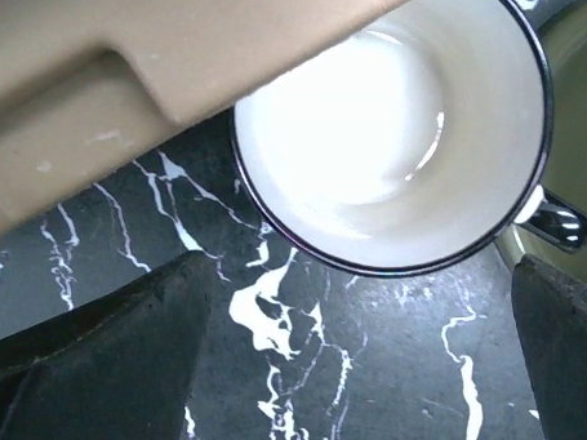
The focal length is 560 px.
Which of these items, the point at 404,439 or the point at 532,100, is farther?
the point at 404,439

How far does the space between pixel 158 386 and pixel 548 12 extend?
0.216 metres

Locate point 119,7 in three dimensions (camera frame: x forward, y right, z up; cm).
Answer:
(5.4, -1.6, 2.0)

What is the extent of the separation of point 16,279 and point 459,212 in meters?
0.193

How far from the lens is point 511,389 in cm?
26.4

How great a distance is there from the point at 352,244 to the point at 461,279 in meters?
0.113

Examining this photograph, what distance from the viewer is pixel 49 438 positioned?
0.080 meters

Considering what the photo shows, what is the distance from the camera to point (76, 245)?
25.2cm

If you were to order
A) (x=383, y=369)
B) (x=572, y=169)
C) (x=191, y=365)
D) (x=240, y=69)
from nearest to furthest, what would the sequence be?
(x=240, y=69)
(x=191, y=365)
(x=572, y=169)
(x=383, y=369)

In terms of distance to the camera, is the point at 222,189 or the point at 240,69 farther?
the point at 222,189

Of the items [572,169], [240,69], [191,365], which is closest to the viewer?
[240,69]

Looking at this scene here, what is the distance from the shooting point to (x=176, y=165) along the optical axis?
0.244 metres

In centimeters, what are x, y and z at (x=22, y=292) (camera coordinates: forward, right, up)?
(25.7, -11.5, -3.1)

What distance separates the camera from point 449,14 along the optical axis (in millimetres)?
155

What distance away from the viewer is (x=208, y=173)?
245 mm

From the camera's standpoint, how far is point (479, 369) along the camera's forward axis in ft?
0.860

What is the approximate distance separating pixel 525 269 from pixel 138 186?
0.555 ft

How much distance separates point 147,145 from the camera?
0.064 meters

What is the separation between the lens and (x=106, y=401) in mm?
96

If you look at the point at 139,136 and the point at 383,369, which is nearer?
the point at 139,136

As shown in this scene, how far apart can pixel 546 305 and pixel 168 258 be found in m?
0.175

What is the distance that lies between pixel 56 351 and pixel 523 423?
9.78 inches

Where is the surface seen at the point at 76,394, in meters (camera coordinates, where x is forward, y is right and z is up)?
(0.087, -0.031, -0.025)
